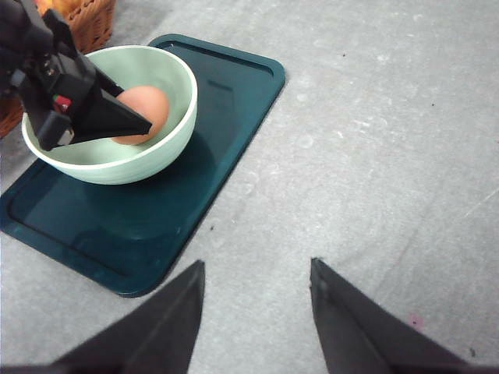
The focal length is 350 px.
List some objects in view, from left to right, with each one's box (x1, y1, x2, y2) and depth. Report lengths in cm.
- brown wicker basket: [0, 0, 115, 138]; 36.7 cm
- dark green tray: [1, 34, 285, 297]; 27.6 cm
- light green bowl: [22, 46, 197, 185]; 30.9 cm

